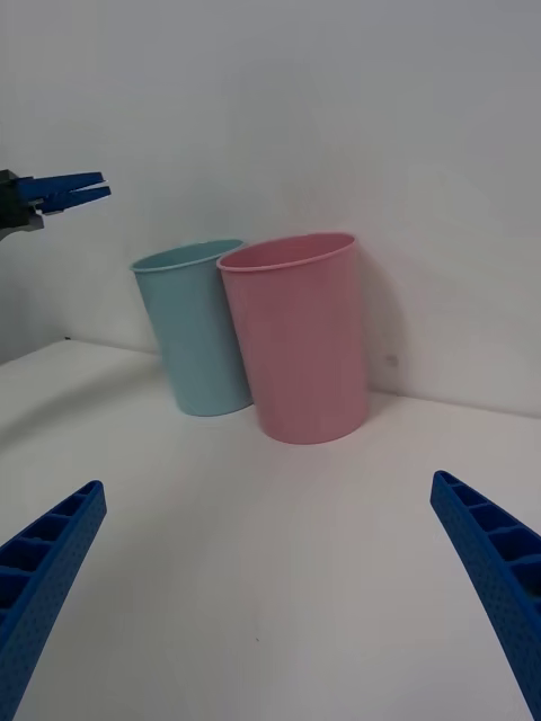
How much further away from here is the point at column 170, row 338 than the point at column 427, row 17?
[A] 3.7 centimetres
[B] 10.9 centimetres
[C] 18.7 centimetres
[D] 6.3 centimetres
C
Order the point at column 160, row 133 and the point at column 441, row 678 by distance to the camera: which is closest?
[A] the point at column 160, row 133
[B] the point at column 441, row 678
B
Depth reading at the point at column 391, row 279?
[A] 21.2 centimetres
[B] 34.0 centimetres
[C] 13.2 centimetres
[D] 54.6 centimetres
D
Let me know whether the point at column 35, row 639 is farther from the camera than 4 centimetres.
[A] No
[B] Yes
B
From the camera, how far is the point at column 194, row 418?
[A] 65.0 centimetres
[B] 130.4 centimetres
A
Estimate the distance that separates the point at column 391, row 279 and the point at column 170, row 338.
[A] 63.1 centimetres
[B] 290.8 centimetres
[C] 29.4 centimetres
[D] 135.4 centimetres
C
